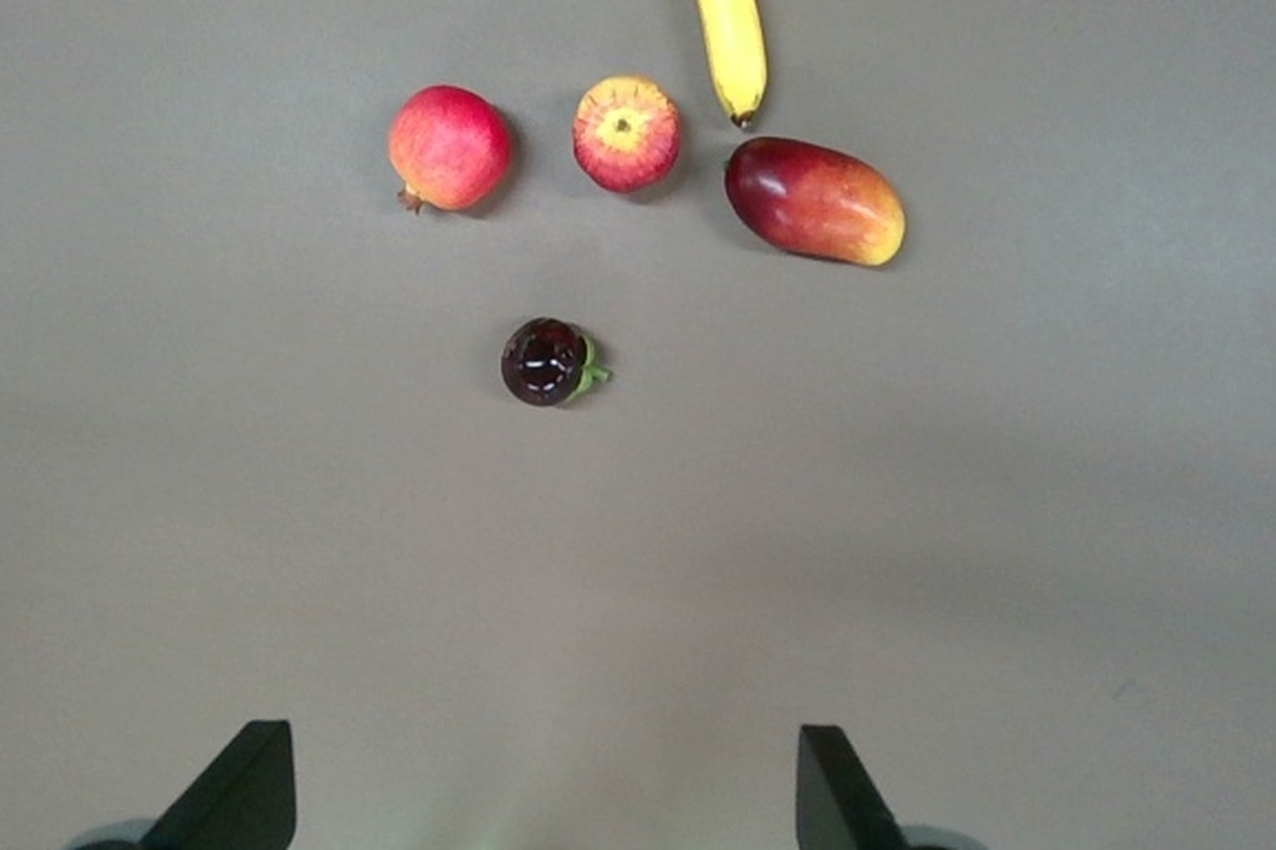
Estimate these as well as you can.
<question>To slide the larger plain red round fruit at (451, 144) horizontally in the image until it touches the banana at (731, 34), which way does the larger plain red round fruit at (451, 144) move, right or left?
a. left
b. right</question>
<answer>b. right</answer>
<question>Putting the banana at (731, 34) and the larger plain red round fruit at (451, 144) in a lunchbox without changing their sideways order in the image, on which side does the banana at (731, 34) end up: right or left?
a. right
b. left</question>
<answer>a. right</answer>
